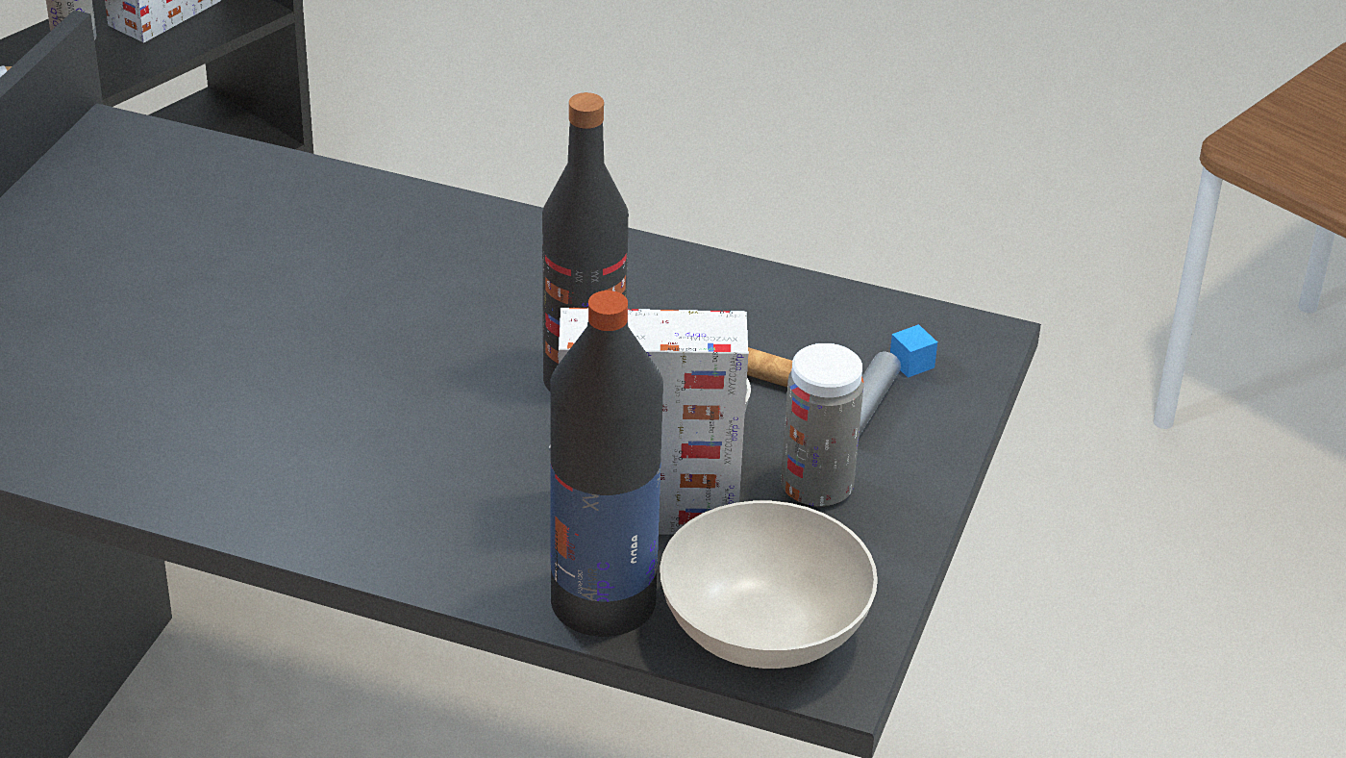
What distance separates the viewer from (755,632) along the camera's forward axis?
2.046 metres

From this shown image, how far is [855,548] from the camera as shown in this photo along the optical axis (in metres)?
2.058

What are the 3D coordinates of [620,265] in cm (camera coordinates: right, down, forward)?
(-4.6, -10.0, 220.1)

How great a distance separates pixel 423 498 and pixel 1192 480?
1.545m

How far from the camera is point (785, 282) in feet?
7.977

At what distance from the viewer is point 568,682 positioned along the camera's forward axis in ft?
10.073

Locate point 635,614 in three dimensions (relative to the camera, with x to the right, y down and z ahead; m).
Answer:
(-0.030, 0.193, 2.040)

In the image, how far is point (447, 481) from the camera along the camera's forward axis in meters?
2.188

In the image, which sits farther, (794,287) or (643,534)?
(794,287)

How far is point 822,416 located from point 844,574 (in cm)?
13.7

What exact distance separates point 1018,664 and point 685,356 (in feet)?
4.056

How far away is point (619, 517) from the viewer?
6.440 ft

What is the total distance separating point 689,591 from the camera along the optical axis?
2.059 metres

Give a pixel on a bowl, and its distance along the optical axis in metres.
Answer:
(767, 583), 2.090 metres

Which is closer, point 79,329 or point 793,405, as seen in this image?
point 793,405

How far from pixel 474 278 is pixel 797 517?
49.6 centimetres

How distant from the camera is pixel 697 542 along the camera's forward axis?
2075 millimetres

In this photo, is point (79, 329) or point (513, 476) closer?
point (513, 476)
